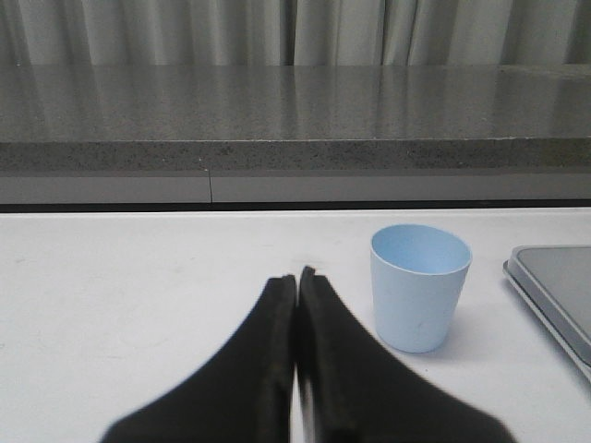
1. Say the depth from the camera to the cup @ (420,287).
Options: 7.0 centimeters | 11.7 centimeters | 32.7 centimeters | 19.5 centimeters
32.7 centimeters
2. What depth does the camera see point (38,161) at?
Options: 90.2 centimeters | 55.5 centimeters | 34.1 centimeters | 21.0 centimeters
55.5 centimeters
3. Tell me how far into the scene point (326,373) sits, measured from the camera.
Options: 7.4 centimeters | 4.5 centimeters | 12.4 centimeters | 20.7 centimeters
7.4 centimeters
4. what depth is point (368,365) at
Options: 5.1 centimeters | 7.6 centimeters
7.6 centimeters
